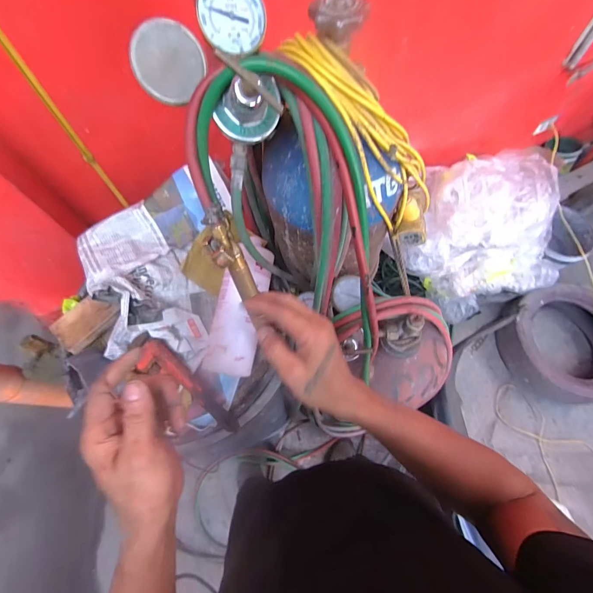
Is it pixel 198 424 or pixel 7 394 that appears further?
pixel 7 394

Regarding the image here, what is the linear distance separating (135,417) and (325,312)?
307 mm

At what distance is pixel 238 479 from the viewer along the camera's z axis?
1276 millimetres

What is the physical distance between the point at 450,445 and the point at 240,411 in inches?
12.68

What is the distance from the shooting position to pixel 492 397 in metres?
1.370

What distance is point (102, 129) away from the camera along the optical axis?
0.638 metres

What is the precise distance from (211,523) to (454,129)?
1794mm

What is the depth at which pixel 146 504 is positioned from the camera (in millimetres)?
261

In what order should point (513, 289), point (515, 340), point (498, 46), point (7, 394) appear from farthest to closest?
point (515, 340) → point (513, 289) → point (498, 46) → point (7, 394)

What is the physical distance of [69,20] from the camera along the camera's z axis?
50.1 centimetres

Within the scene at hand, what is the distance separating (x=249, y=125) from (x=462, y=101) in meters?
1.143

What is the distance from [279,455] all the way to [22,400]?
881mm

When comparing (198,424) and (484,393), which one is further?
(484,393)

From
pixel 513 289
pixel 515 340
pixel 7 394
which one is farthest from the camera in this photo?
pixel 515 340

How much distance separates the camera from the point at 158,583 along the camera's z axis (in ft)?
0.942

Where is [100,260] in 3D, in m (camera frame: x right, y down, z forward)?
(-0.330, -0.061, 0.549)

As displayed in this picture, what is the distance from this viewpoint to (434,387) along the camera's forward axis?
0.627 metres

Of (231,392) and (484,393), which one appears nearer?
(231,392)

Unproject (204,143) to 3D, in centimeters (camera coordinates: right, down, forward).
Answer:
(-9.7, -16.2, 34.0)

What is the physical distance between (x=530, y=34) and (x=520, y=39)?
2.8cm

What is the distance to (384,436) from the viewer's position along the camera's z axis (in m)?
0.330

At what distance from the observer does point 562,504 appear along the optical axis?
4.007ft

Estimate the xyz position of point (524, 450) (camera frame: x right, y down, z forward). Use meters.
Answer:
(0.989, 0.667, 1.302)
